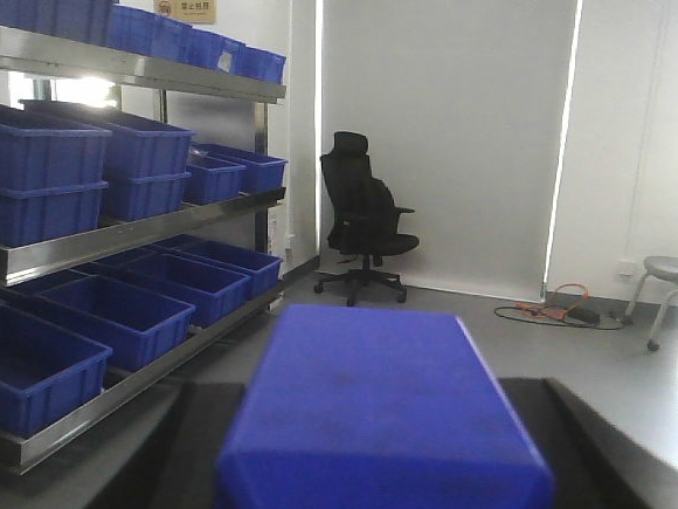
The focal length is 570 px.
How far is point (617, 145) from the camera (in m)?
3.663
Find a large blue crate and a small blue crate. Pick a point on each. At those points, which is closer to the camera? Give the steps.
Large blue crate: pixel (375, 445), depth ≈ 7.2 cm
Small blue crate: pixel (133, 315), depth ≈ 232.8 cm
Comparison: 7.2 < 232.8
Answer: large blue crate
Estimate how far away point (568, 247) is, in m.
3.837
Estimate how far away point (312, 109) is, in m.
4.035
